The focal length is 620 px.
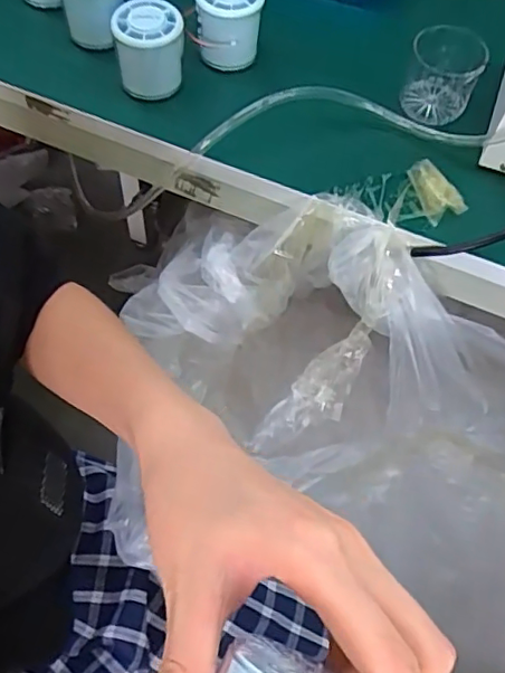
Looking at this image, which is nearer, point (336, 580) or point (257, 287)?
point (336, 580)

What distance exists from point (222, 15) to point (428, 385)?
35.7 centimetres

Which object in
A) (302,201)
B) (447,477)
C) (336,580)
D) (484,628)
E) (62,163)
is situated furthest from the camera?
(62,163)

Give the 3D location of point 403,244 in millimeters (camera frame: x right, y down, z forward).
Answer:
(119, -72, 497)

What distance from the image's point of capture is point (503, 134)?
0.487 meters

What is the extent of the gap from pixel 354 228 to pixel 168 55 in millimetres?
206

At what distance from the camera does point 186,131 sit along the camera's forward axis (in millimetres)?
530

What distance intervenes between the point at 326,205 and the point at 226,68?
0.172m

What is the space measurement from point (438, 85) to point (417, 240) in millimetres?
161

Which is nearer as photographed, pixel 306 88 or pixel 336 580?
pixel 336 580

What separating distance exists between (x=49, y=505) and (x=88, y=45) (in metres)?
0.402

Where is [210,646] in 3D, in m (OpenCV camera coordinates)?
(-0.013, 0.096, 0.190)

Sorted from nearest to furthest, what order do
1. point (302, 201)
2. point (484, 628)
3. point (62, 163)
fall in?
point (302, 201) → point (484, 628) → point (62, 163)

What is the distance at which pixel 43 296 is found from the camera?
0.377m

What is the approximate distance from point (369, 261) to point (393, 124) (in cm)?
12.7

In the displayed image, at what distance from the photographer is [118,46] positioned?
1.690ft

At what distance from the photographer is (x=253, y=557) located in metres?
0.202

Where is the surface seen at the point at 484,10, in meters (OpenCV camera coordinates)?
(0.237, -0.334, 0.657)

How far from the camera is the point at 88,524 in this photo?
0.526m

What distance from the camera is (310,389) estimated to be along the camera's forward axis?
0.560 meters

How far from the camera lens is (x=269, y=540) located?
200mm

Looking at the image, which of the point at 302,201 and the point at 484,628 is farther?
the point at 484,628

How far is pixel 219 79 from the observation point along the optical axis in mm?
571
